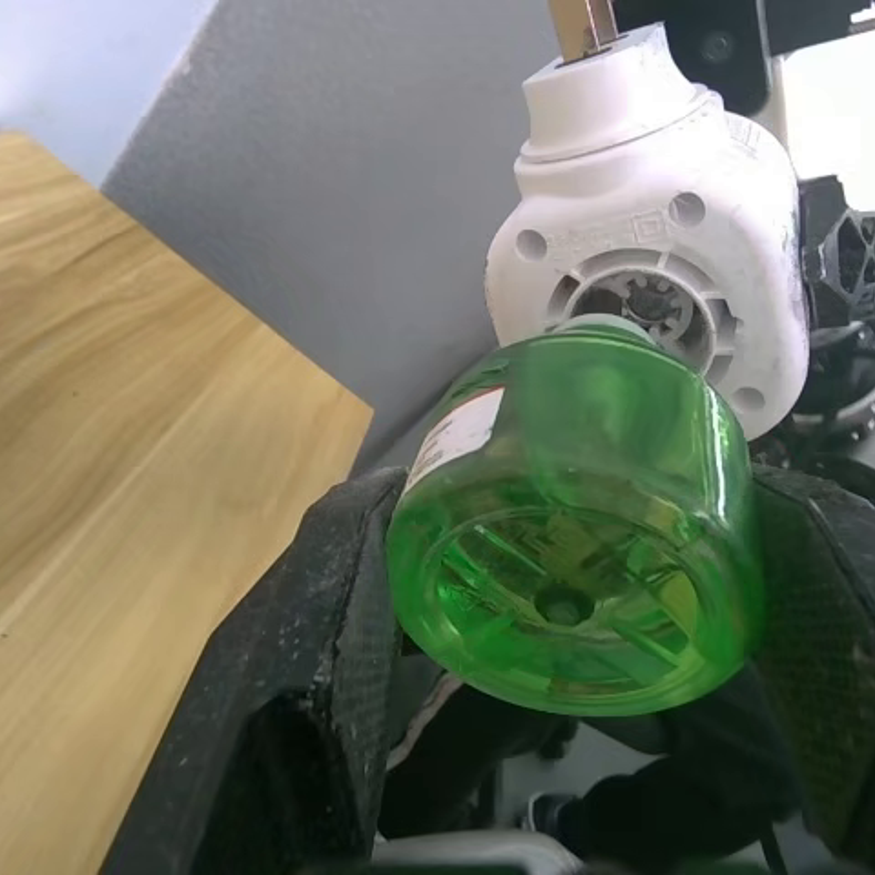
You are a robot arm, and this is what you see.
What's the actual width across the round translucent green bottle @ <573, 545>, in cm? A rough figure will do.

4 cm

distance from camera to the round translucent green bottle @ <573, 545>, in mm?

77 mm

